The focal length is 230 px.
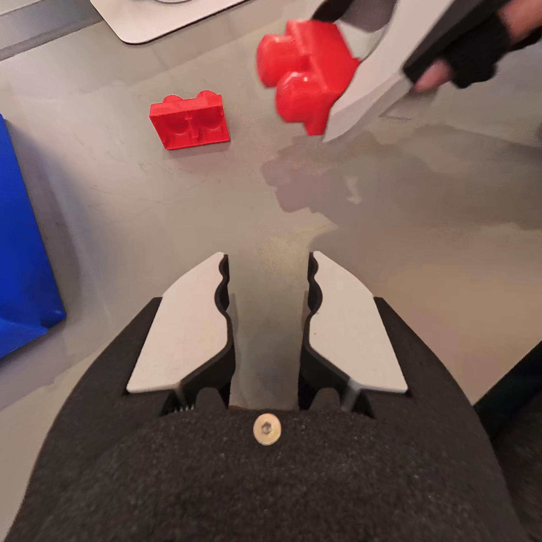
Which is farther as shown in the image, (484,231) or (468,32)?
(484,231)

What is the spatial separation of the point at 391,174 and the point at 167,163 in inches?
8.13

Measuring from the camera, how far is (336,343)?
0.073 meters

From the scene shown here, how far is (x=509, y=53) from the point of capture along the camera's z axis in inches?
9.74

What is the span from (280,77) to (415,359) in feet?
0.588

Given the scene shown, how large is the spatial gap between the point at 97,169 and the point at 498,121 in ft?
1.263

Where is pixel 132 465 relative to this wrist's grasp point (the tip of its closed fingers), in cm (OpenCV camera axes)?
(-2.6, 4.7, -9.9)

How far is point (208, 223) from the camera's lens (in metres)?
0.192

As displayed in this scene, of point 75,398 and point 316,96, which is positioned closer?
point 75,398

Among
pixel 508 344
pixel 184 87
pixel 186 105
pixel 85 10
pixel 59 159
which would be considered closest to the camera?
pixel 508 344

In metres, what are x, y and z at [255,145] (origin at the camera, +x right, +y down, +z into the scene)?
(-0.015, -0.121, 0.220)

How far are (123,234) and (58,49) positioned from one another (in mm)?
313

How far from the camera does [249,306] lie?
166 millimetres

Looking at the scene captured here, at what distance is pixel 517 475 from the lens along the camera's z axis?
0.183 metres

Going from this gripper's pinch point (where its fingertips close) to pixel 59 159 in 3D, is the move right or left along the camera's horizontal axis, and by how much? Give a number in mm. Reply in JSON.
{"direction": "left", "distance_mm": 209}

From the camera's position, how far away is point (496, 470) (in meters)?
0.046

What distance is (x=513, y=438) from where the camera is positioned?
0.665 ft

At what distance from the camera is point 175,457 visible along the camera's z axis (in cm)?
4.5

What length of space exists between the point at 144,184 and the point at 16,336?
0.475 feet

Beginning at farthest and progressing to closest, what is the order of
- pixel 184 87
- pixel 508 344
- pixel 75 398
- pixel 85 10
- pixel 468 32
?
pixel 85 10 → pixel 184 87 → pixel 508 344 → pixel 468 32 → pixel 75 398

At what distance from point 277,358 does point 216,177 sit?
0.539 feet

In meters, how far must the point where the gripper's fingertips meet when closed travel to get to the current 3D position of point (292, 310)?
0.046

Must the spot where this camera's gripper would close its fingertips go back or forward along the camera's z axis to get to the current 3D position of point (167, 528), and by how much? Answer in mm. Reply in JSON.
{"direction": "back", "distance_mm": 106}

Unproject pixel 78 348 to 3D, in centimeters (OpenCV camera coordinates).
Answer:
(-13.6, 5.5, 16.1)

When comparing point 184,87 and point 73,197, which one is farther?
point 184,87

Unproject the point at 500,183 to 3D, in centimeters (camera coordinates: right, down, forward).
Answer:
(19.3, -7.4, 19.1)

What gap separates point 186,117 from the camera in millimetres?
198
